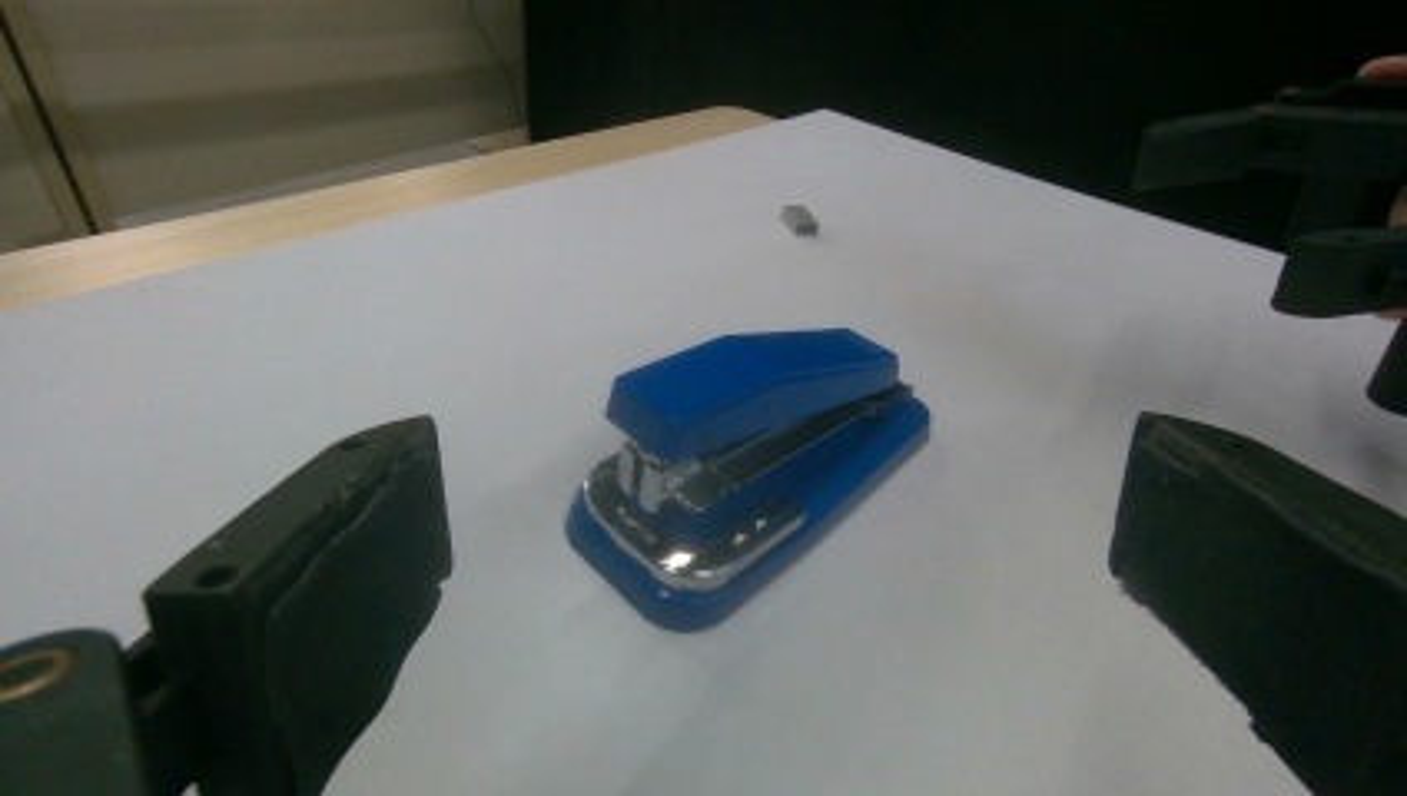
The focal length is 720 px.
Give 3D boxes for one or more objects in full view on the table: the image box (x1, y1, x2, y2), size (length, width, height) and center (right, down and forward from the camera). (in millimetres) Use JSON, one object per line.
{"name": "blue stapler", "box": [567, 328, 929, 630], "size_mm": [128, 51, 57], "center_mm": [28, 12, 214]}

